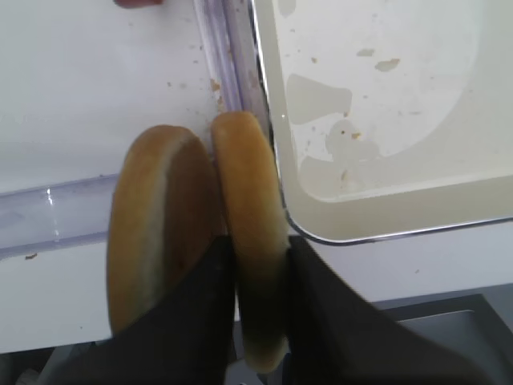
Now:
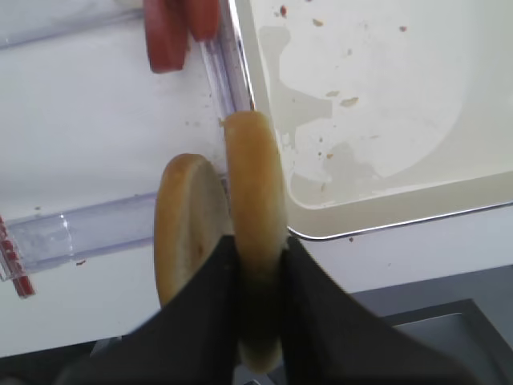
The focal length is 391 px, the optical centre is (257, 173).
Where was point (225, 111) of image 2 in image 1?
[221, 71]
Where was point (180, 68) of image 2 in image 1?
[160, 3]
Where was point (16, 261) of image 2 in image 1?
out of view
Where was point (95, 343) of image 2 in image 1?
[54, 349]
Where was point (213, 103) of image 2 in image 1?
[205, 58]
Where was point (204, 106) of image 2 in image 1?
[193, 61]
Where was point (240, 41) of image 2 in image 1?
out of view
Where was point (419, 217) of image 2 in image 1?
[467, 220]
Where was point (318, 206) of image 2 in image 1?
[335, 199]
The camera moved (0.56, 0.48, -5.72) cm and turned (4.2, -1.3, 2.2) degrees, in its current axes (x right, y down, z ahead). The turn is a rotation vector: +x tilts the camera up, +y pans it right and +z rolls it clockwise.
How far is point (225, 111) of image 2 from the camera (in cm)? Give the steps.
Match in image 1: (221, 71)
Lens distortion: small
With the camera's turn undone = (221, 71) rotated by (-4.2, 1.3, -2.2) degrees = (227, 103)
Disparity in y = 103 − 111 = -8 px, too small to triangulate
Estimated depth ≈ 23.9 cm
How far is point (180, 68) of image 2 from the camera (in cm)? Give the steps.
Match in image 1: (160, 3)
Lens distortion: small
With the camera's turn undone = (160, 3) rotated by (-4.2, 1.3, -2.2) degrees = (166, 40)
Disparity in y = 40 − 68 = -28 px
Pixels from centre = 40 − 173 = -133 px
Depth = (focal length × move down − pixels from centre × move ahead) / disparity = (391 × 0.48 − (-133) × (-5.72)) / (-28) = (187.68 − 760.76) / (-28) = -573.08 / (-28) = 20.5 cm
